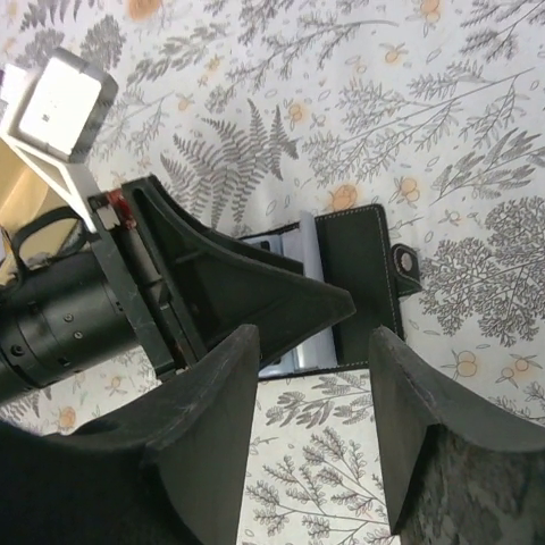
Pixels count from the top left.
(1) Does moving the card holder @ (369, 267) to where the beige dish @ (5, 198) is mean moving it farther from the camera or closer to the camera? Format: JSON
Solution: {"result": "farther"}
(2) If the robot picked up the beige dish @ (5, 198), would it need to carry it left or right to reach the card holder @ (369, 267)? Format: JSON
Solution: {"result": "right"}
